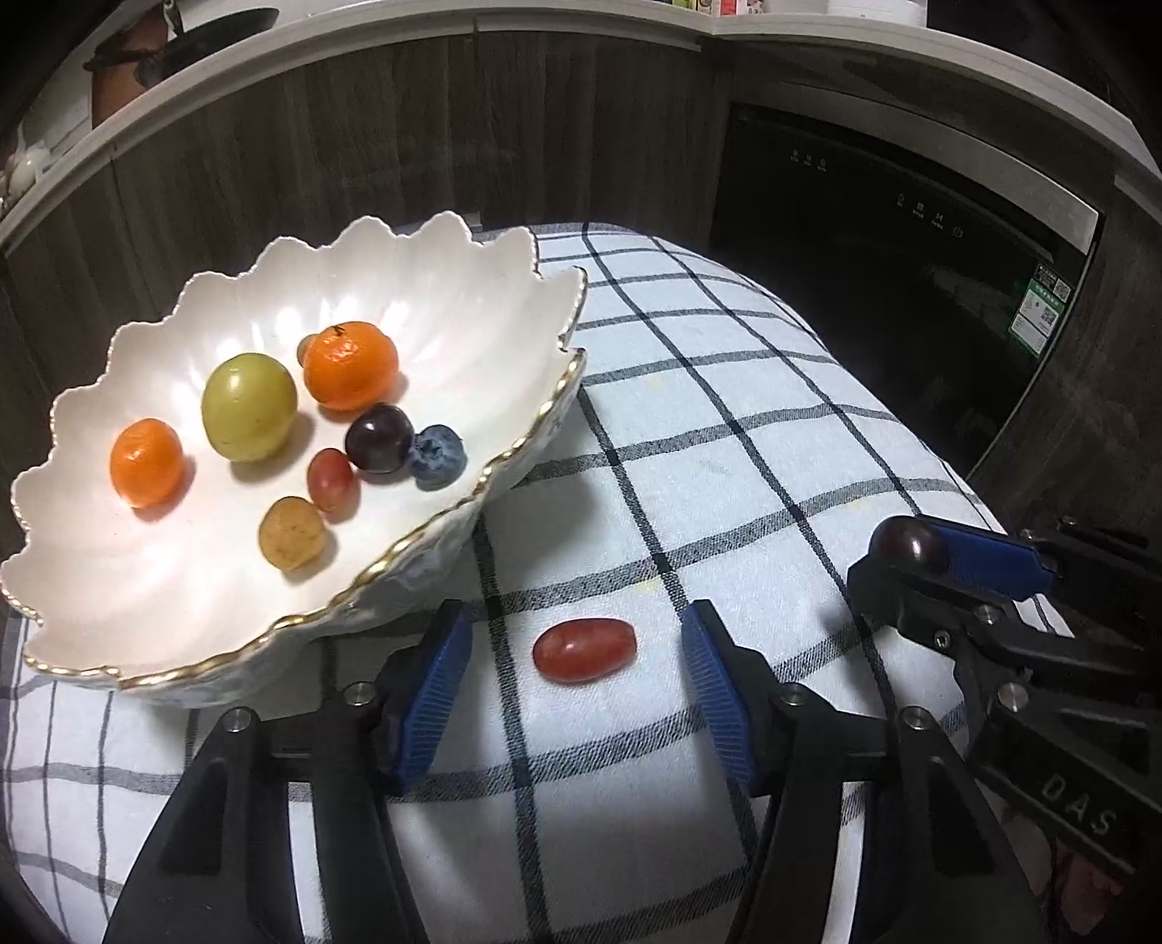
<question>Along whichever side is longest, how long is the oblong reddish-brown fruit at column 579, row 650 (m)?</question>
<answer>0.029 m.</answer>
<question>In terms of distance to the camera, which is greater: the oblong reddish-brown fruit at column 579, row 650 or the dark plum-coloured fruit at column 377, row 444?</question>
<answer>The dark plum-coloured fruit.</answer>
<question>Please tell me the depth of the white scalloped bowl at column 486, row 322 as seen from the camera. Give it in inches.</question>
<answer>7.7 in.</answer>
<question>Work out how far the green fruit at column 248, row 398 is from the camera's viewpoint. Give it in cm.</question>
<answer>13.9 cm.</answer>
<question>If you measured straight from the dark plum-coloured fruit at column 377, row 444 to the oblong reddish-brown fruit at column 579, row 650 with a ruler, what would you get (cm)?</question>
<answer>10.2 cm.</answer>
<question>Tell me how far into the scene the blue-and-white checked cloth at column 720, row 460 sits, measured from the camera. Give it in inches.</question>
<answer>7.0 in.</answer>
